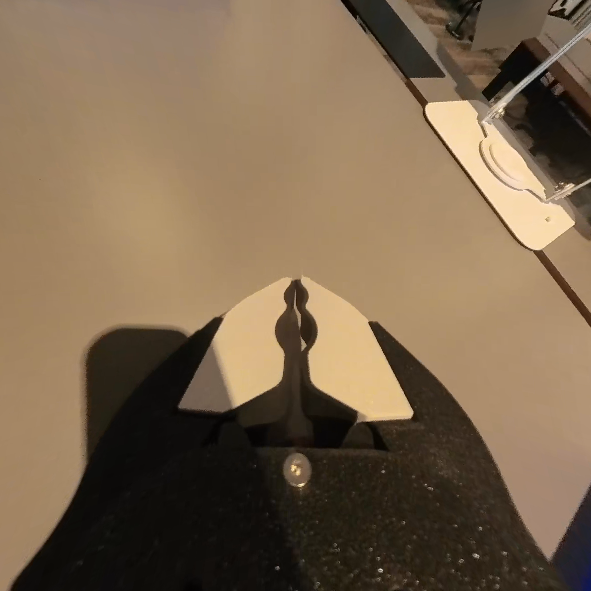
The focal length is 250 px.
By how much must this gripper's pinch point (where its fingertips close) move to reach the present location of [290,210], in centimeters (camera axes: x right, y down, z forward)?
(-0.3, -5.6, 5.2)

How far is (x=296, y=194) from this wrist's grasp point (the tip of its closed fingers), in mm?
94

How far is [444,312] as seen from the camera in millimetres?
210

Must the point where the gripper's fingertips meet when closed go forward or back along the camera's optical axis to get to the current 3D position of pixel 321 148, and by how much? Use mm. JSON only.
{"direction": "forward", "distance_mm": 87}

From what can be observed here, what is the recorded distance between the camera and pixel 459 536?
4.1 centimetres

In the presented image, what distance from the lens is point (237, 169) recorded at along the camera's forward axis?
0.629 ft

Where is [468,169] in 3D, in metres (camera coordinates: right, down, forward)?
(0.207, -0.151, 0.296)

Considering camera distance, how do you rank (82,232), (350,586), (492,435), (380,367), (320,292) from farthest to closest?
1. (492,435)
2. (82,232)
3. (320,292)
4. (380,367)
5. (350,586)

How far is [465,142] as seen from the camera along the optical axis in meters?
0.317

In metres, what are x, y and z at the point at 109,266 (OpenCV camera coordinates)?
(-0.105, -0.017, 0.140)

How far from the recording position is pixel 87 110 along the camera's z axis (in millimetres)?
168

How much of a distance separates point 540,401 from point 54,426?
33.1 centimetres

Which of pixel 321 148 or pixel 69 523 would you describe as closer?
pixel 69 523

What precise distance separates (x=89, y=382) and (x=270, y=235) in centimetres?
13.3

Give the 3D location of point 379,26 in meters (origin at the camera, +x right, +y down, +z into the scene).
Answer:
(0.122, -0.392, 0.361)

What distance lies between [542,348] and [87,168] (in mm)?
392

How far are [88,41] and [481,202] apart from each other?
1.292 feet

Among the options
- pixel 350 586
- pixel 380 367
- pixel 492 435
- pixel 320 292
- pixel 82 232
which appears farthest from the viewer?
pixel 492 435

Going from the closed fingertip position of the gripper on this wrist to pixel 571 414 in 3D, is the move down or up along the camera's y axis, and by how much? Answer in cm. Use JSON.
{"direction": "down", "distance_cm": 11.4}

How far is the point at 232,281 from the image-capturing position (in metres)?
0.160

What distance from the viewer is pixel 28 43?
17.1 centimetres

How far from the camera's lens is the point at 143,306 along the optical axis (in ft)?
0.454

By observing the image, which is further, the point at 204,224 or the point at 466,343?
the point at 466,343

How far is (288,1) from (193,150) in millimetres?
285

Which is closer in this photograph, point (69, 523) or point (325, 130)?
point (69, 523)

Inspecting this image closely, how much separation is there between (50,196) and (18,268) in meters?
0.046

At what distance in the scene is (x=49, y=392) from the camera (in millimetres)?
113
